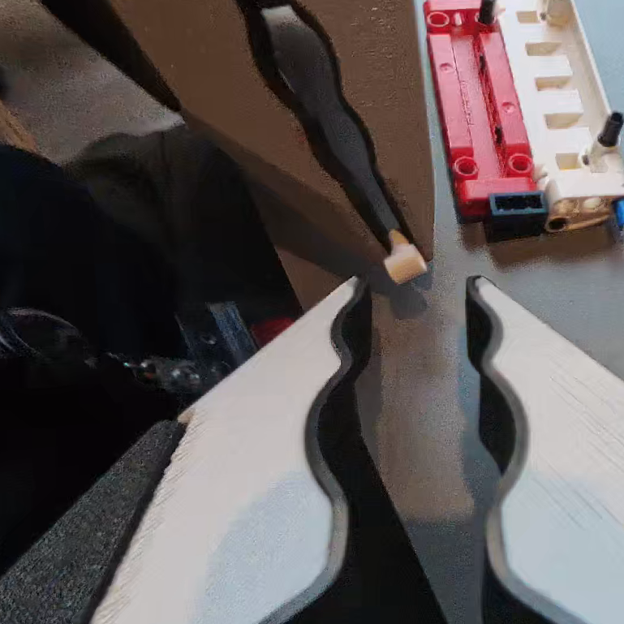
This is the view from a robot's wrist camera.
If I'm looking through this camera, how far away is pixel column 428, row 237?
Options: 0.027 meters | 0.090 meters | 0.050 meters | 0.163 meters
0.163 meters
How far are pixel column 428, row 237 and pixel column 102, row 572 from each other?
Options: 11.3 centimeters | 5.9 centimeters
11.3 centimeters
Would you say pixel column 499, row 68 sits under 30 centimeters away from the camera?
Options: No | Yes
Yes
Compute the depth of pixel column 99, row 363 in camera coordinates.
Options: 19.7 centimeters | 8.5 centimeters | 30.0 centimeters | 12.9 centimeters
19.7 centimeters
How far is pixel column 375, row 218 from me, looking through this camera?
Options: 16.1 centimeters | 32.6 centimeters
16.1 centimeters
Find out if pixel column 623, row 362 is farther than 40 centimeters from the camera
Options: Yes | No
No
